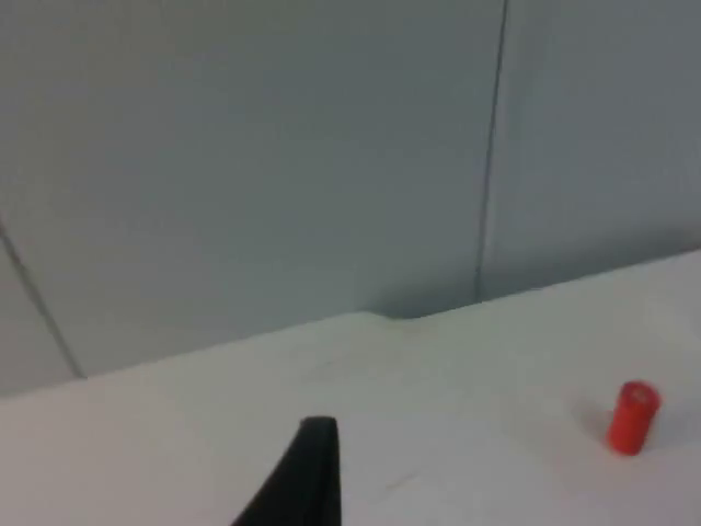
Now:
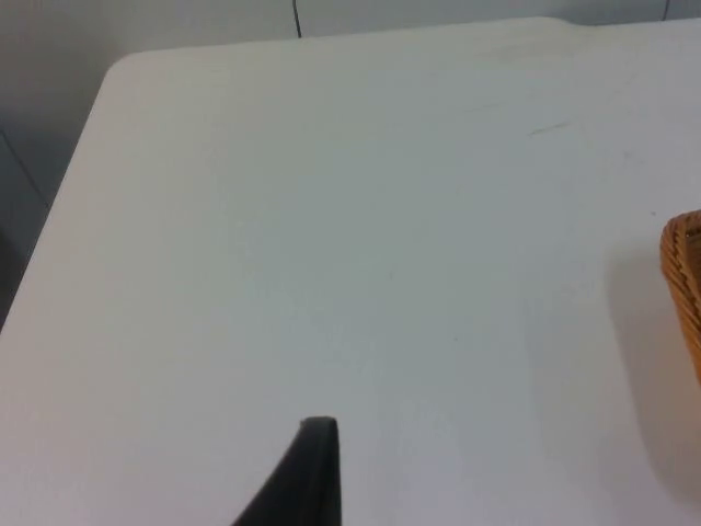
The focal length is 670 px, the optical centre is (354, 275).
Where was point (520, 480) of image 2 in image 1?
out of view
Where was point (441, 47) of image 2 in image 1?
[246, 375]
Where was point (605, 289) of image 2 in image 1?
out of view
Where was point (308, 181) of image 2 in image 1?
out of view
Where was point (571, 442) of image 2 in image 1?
out of view
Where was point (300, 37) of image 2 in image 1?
[72, 377]
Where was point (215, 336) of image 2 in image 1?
out of view
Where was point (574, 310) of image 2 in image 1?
out of view
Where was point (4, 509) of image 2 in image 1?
out of view
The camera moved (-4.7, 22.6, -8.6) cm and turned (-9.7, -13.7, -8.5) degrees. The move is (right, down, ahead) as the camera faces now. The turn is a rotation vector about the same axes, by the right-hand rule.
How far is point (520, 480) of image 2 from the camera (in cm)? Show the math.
Match in image 1: out of view, so can't triangulate
Estimated depth ≈ 39.9 cm
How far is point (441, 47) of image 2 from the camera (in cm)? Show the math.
Match in image 1: (246, 375)
Lens distortion: small
With the camera's turn undone = (246, 375) rotated by (9.7, 13.7, 8.5) degrees = (402, 255)
Disparity in y = 255 - 47 = 208 px
Pixels from centre = 255 - 275 = -20 px
Depth = (focal length · move down - pixels from centre · move ahead) / disparity = (670 · 22.6 - (-20) · (-8.6)) / 208 = (15142 - 172) / 208 = 14970 / 208 = 72.0 cm
